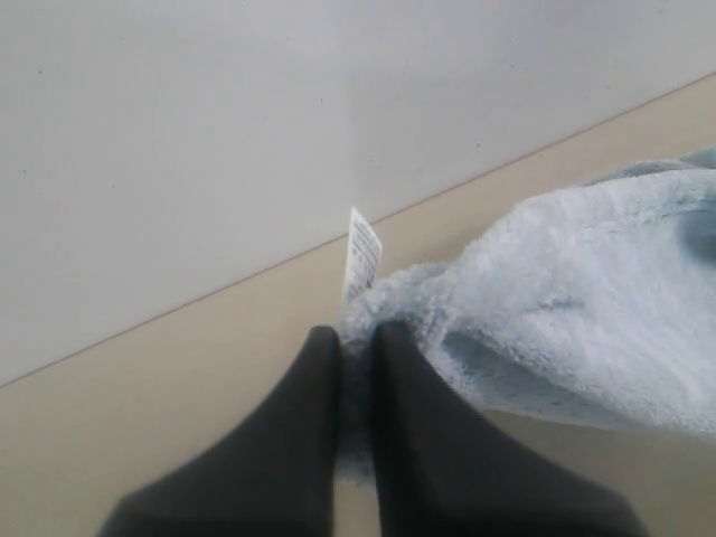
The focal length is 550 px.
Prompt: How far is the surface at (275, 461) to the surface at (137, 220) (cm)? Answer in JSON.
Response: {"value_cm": 39.4}

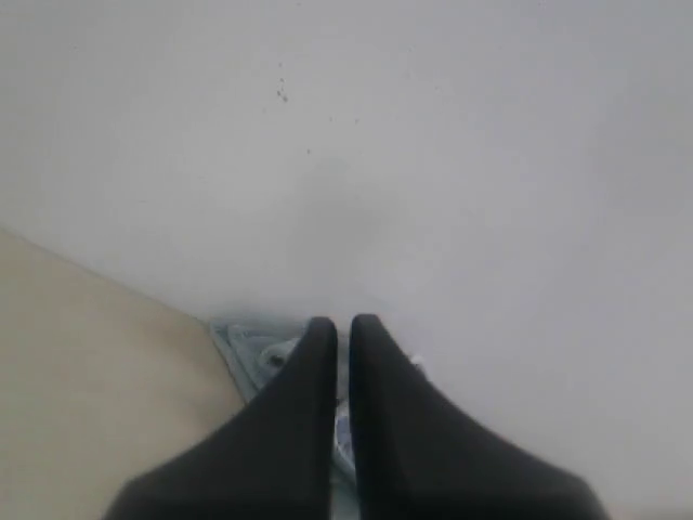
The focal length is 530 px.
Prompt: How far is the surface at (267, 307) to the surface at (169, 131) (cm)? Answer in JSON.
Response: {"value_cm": 26.8}

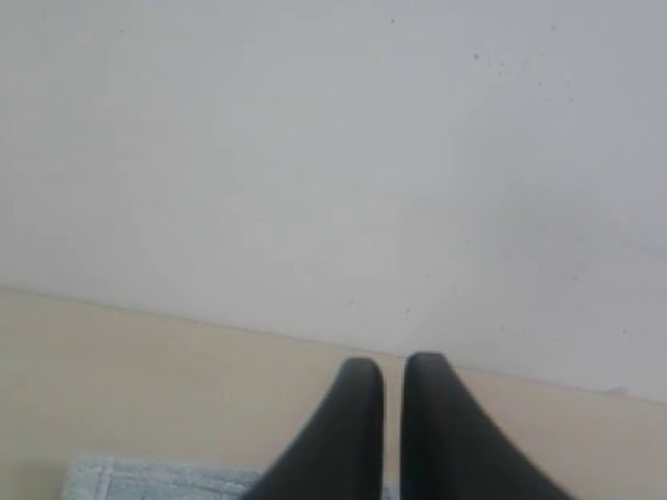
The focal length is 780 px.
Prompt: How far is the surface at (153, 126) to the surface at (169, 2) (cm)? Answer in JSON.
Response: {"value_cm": 9.9}

